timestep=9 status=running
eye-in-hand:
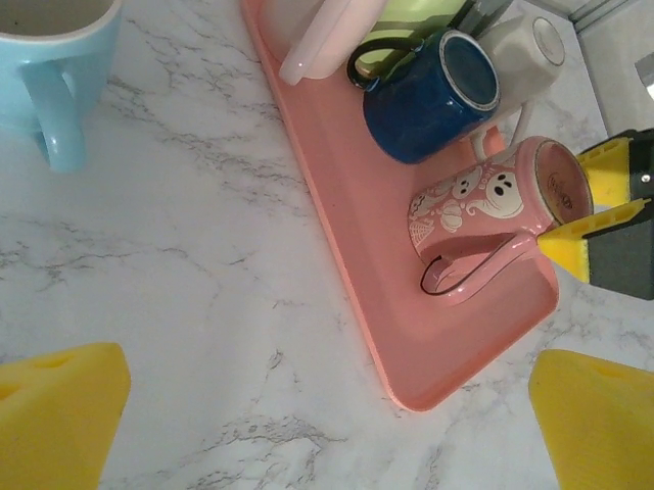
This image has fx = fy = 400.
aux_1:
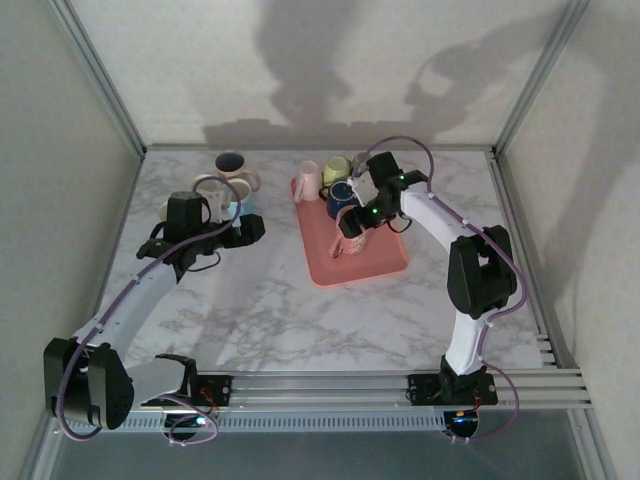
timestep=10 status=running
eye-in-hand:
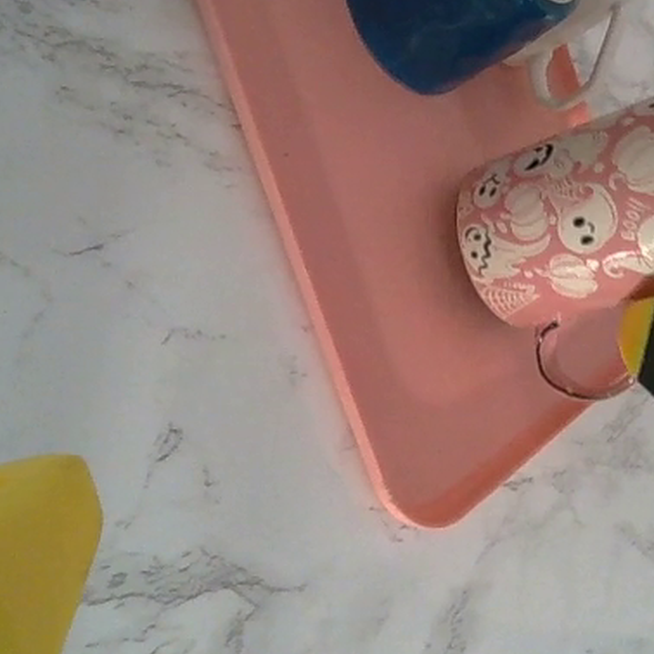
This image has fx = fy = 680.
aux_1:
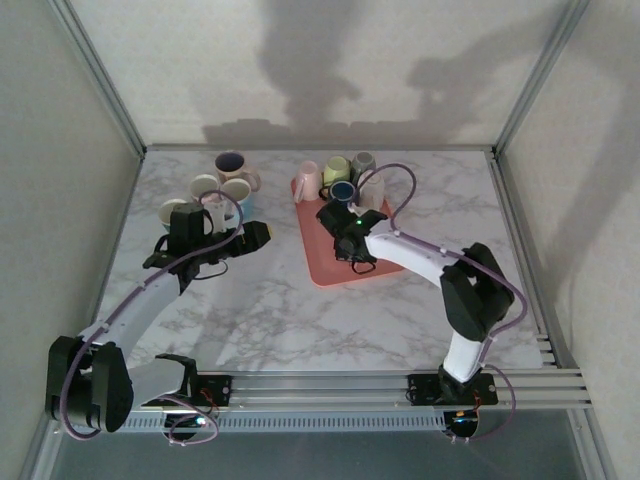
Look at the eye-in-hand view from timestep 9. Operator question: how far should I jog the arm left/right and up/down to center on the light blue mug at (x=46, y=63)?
Left 10.9 cm, up 5.8 cm.
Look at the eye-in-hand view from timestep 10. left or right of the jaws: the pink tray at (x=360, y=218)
Left.
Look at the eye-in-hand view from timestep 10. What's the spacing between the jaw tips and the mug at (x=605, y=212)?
20.7 cm.
